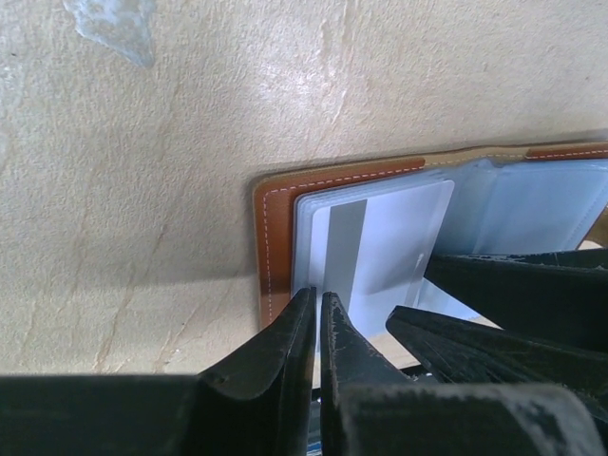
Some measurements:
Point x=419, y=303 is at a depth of 18.9 cm.
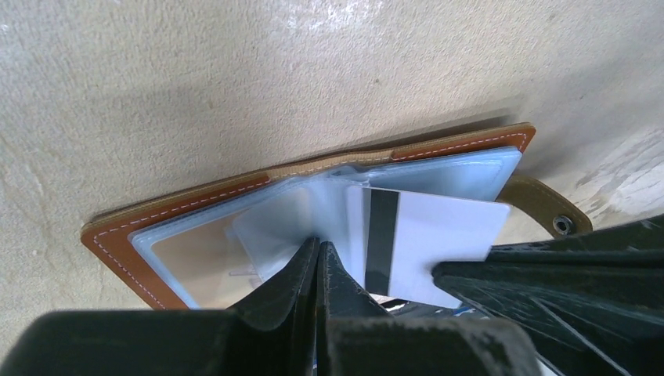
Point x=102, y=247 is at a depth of 10.1 cm.
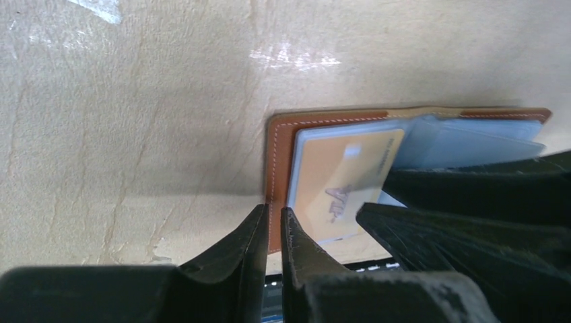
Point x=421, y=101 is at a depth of 14.5 cm.
